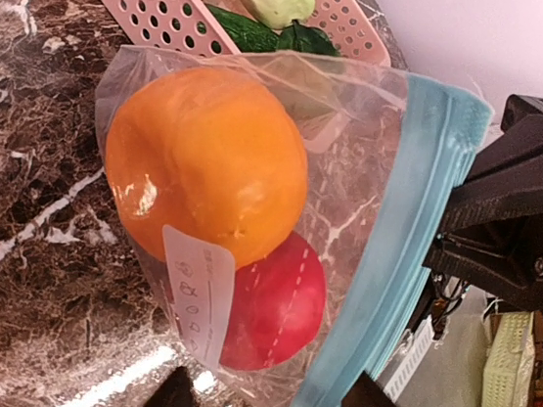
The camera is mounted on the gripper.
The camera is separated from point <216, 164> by 8.7 centimeters.
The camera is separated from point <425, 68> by 62.1 centimeters.
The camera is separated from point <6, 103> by 15.3 centimeters.
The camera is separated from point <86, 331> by 16.6 centimeters.
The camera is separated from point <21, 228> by 15.2 centimeters.
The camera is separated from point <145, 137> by 10.2 centimeters.
